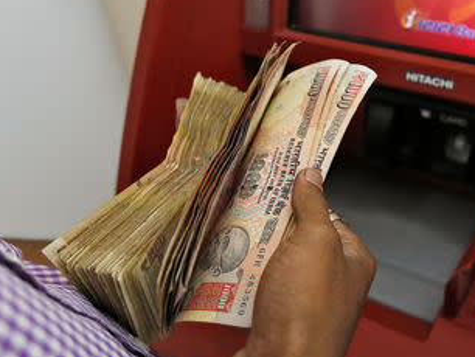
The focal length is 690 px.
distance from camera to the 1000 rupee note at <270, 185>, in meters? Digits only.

0.418

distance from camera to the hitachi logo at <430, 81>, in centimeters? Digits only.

49.4

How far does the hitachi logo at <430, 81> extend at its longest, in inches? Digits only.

1.4

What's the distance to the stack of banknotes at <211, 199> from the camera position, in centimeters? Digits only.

38.7

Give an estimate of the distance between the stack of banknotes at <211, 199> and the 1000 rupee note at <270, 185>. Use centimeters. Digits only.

4.5

